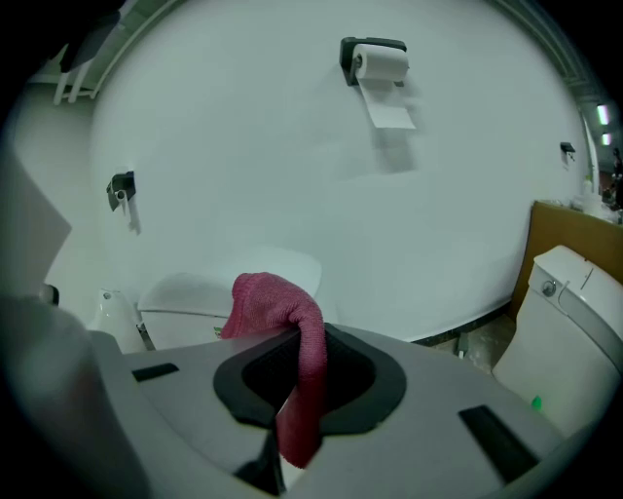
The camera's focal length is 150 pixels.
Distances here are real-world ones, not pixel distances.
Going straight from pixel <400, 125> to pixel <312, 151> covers two hundred thirty-four millimetres.
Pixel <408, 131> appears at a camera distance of two hundred eighty-eight millimetres.
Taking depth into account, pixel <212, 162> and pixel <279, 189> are two hundred forty-five millimetres apart.
